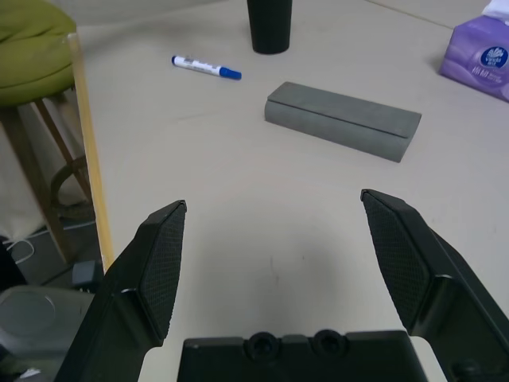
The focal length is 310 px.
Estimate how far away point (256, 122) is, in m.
0.370
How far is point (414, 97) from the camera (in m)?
0.383
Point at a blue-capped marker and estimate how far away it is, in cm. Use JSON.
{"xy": [186, 63], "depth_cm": 48.3}
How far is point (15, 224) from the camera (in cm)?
121.6
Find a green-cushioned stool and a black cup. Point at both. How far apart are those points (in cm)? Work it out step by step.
Green-cushioned stool: at (36, 68), depth: about 70.9 cm
Black cup: at (269, 15), depth: about 46.1 cm
Difference in the image plane: about 52.2 cm
Depth difference = 70.9 - 46.1 = 24.8 cm
Straight-line distance = sqrt(difference in the image plane^2 + depth difference^2) = sqrt(52.2^2 + 24.8^2) = 57.8 cm
